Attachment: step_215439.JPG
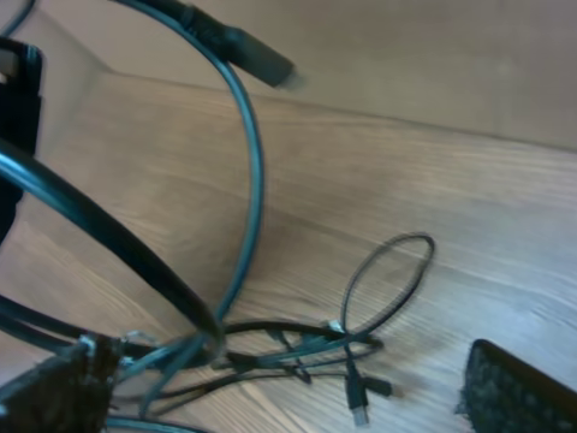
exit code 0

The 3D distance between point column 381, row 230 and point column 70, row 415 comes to 41.9 centimeters.
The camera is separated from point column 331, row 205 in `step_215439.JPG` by 50.7 centimeters.
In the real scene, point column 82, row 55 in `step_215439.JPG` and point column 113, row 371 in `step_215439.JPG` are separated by 98.1 centimeters, point to point.
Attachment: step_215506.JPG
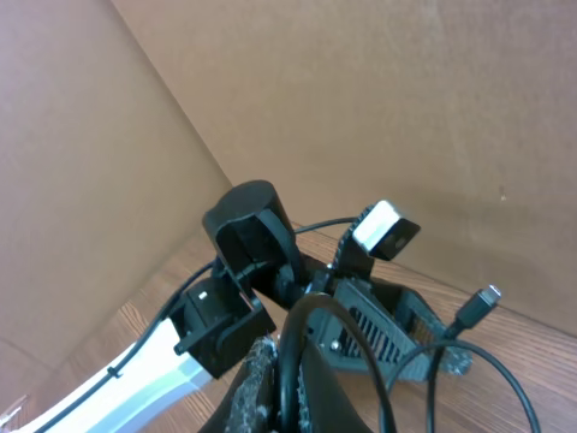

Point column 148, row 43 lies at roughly 75.6 centimeters from the camera.
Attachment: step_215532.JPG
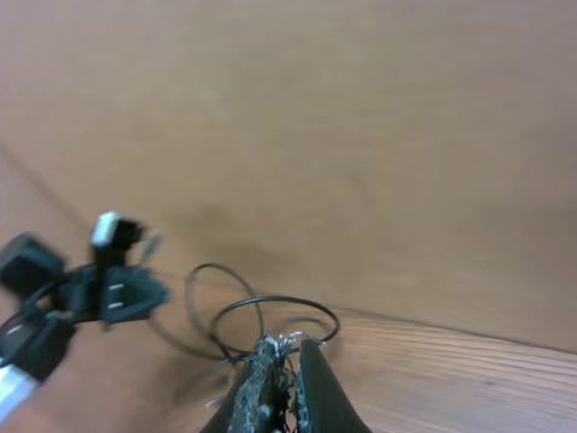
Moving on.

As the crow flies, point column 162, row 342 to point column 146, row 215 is 26.6 centimeters.
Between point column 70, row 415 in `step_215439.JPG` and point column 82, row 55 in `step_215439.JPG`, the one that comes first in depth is point column 70, row 415 in `step_215439.JPG`.
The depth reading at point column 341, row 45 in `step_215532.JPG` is 30.4 centimeters.
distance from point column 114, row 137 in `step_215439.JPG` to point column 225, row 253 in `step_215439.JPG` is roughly 40.5 centimeters
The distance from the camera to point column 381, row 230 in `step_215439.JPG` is 46.4 centimeters.
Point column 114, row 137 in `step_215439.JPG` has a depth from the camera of 78.7 centimeters.
